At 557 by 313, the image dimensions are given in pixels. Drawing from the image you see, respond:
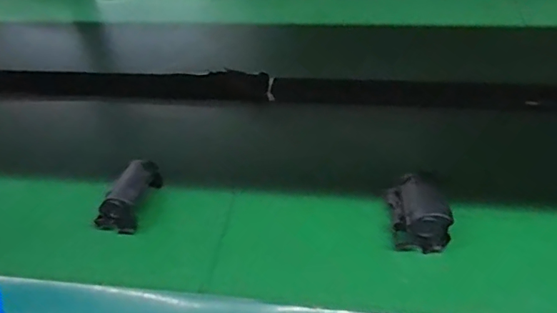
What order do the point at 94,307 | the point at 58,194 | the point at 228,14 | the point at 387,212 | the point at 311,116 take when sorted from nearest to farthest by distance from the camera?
the point at 94,307
the point at 387,212
the point at 58,194
the point at 311,116
the point at 228,14

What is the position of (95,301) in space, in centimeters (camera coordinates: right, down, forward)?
(-15.6, 12.3, 43.9)

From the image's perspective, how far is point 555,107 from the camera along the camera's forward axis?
0.61 metres

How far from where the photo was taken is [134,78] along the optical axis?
0.72 m

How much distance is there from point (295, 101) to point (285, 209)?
0.20 m

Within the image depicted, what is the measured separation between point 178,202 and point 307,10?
0.48 meters

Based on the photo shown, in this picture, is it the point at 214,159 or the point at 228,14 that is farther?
the point at 228,14

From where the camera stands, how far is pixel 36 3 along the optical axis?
96.2cm

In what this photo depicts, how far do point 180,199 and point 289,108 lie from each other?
205 millimetres

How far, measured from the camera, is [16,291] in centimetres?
44.8

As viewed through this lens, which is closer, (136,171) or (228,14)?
(136,171)

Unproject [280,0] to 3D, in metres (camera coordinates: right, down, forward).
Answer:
(0.003, -0.272, 0.896)

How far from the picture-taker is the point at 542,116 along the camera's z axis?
0.61 m

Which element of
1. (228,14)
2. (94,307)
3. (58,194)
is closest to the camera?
(94,307)

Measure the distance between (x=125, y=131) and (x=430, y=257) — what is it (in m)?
0.43

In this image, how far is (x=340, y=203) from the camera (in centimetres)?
50.4

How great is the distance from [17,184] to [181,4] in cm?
47.7

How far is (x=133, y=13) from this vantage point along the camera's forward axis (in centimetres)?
95.0

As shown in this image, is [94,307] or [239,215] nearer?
[94,307]

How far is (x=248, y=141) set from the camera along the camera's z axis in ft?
2.25

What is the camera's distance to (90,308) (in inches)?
17.17

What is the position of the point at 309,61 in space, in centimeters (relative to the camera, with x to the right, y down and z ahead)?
(5.4, -16.7, 89.8)

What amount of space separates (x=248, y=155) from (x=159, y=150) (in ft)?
0.40
